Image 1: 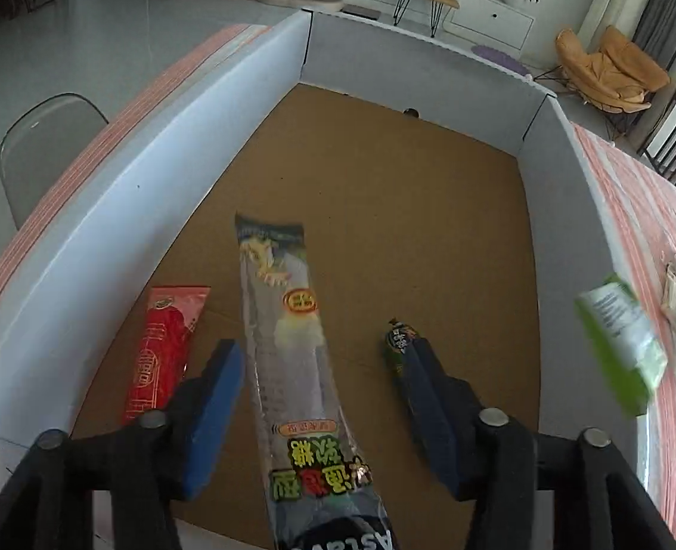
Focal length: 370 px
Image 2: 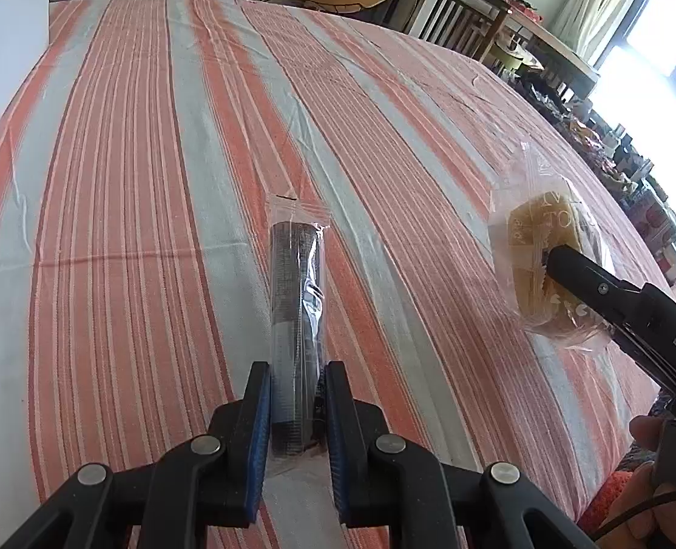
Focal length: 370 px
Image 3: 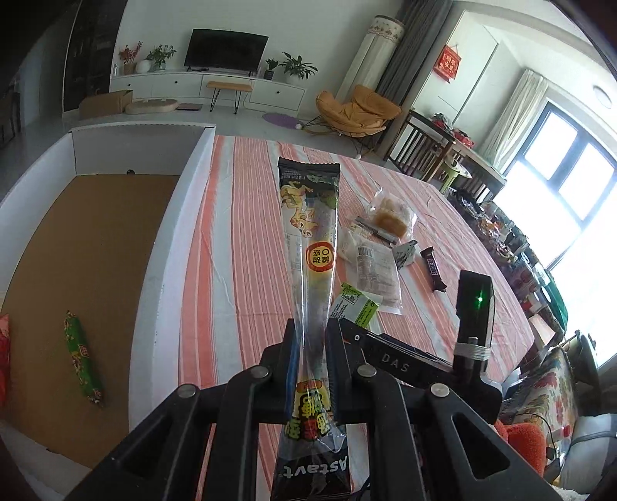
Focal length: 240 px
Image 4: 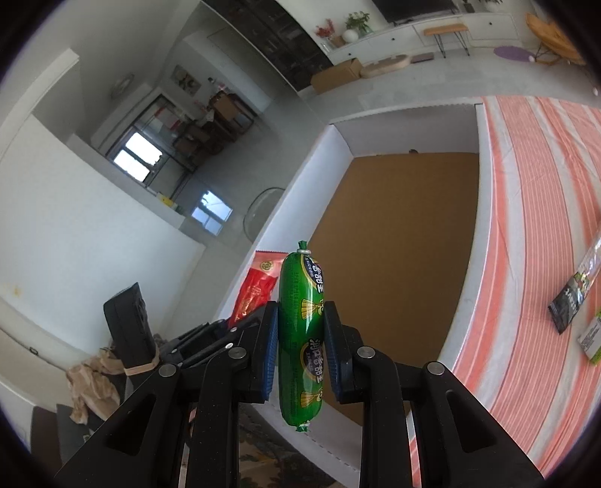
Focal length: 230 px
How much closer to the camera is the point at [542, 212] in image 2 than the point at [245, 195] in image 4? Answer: 203.7 centimeters
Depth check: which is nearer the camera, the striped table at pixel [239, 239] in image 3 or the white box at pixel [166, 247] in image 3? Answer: the white box
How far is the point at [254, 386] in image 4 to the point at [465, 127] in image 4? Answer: 40.4 centimeters
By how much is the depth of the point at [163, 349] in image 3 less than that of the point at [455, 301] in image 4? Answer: 8.1 centimeters
